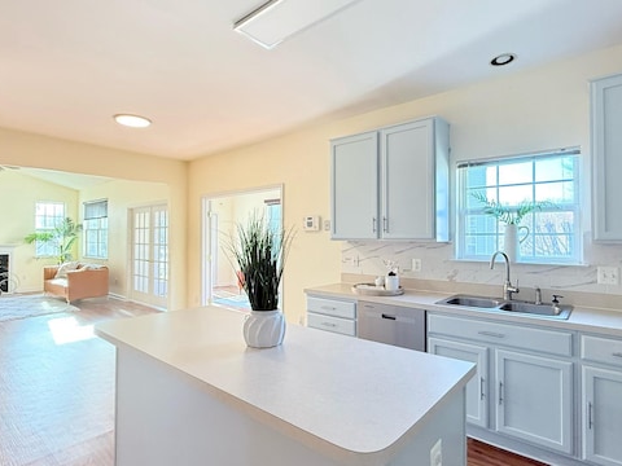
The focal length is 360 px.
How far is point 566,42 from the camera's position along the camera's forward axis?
84.6 inches

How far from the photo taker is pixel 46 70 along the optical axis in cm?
263

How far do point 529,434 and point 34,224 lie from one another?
35.3ft

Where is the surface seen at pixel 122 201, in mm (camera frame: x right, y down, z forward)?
(-4035, -684, 7868)

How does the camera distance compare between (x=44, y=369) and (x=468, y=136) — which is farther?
(x=44, y=369)

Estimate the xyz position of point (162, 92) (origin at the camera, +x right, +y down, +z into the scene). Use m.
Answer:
(-1.22, -1.16, 3.01)

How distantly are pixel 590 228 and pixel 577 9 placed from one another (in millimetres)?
1298

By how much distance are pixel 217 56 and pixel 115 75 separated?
873mm

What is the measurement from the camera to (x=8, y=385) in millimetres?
3272

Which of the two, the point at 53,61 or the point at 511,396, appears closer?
the point at 511,396

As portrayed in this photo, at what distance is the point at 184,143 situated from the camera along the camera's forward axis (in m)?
4.60

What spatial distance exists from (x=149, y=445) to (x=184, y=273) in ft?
14.2

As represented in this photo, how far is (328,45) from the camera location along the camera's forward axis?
224 cm

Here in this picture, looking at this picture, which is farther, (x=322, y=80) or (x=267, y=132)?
(x=267, y=132)

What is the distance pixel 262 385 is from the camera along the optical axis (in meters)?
1.10

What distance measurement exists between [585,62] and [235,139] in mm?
3425

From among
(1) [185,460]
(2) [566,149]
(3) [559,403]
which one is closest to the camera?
(1) [185,460]

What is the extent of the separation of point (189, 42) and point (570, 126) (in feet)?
8.28

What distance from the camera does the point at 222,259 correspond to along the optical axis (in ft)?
31.0

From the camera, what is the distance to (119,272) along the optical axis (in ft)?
25.9

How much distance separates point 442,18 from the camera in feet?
6.38

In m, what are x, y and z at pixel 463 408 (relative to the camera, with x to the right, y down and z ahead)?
(0.54, 0.62, 1.26)

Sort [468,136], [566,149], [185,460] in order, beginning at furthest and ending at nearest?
[468,136] → [566,149] → [185,460]
